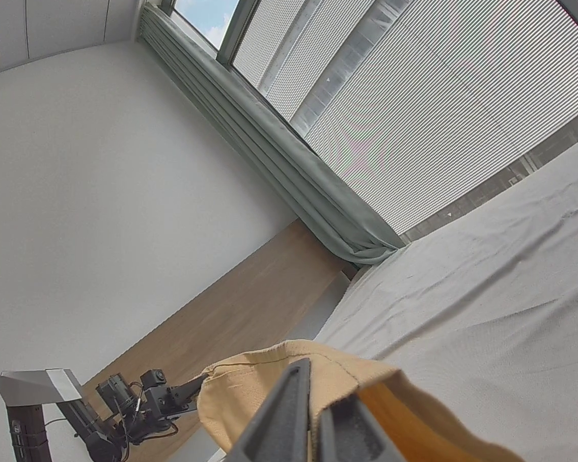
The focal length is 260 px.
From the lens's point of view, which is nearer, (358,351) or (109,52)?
(358,351)

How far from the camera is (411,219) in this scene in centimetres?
126.6

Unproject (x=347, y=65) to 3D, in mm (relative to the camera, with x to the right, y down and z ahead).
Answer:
(270, -792, 1111)

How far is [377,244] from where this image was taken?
4.501 feet

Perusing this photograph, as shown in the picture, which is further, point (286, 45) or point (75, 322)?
point (286, 45)

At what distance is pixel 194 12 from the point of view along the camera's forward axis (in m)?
1.583

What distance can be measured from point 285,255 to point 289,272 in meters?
0.099

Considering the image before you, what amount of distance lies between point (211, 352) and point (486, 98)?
1515 mm

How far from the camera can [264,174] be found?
152.1 cm

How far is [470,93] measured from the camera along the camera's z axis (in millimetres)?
839

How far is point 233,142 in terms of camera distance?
158.7 cm

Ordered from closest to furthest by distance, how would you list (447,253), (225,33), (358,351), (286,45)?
(358,351) < (447,253) < (286,45) < (225,33)

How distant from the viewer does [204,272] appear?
1.189 meters

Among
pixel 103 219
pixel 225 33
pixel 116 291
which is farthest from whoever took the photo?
pixel 225 33

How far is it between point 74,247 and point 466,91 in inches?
70.04

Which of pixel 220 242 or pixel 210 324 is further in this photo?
pixel 220 242

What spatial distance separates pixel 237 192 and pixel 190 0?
1605 mm

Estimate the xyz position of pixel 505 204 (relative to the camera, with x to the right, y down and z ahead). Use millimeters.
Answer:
(758, -88, 743)

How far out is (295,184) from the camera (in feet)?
4.700

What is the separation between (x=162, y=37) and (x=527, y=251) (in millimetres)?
2324

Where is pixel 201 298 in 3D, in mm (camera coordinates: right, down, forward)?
(-376, 289, 1099)

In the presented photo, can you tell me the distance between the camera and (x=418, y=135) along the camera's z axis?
105.9cm

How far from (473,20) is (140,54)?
7.424 ft
